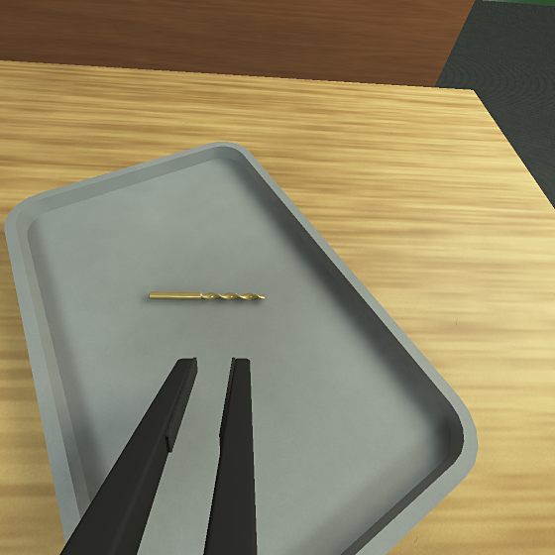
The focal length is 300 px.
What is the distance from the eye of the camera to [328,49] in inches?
14.18

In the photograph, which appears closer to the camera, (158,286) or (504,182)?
(158,286)

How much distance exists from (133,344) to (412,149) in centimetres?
24.8

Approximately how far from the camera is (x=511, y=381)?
5.81 inches

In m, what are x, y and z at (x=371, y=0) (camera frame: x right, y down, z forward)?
(0.101, -0.299, 0.323)

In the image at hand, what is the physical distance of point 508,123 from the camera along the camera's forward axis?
6.589 ft

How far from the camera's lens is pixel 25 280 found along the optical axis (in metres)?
0.15

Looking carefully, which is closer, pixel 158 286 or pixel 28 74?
pixel 158 286

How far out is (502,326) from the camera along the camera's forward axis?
16.3cm

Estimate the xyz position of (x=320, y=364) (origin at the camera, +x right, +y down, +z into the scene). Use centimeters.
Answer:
(2.1, 4.2, 14.3)

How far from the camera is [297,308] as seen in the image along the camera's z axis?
0.16 meters

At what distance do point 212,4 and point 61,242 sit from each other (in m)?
0.32

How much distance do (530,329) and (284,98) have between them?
0.26 metres

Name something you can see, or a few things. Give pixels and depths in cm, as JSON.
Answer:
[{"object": "tray", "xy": [306, 345], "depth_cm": 14.8}]

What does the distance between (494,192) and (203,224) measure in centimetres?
21.2

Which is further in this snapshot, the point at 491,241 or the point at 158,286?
the point at 491,241

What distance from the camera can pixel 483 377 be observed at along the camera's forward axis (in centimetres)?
14.8

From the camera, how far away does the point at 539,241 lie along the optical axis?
7.83 inches
